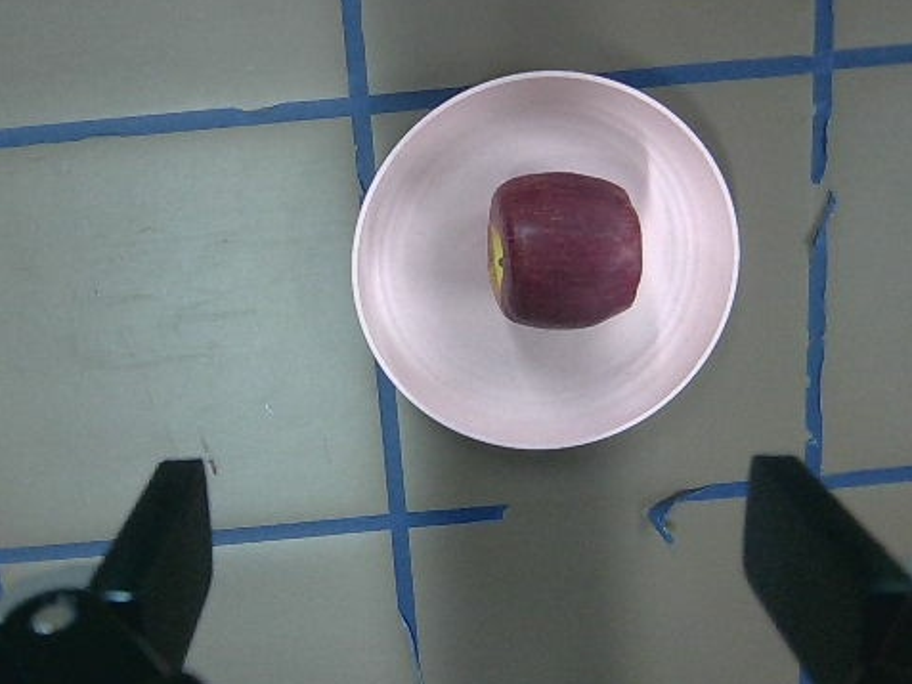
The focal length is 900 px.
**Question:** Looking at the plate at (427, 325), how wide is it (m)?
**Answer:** ~0.197 m

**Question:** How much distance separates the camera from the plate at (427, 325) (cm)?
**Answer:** ~48.4 cm

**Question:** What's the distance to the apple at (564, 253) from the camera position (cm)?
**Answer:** ~39.8 cm

